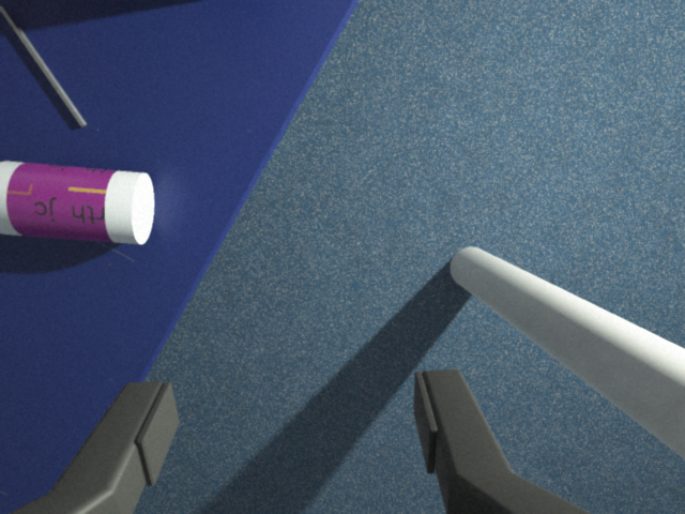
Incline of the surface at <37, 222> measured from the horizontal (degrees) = 28
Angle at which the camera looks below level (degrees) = 78
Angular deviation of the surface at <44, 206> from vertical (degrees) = 90
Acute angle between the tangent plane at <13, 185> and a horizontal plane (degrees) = 26
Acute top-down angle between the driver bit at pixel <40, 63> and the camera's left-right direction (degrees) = 59
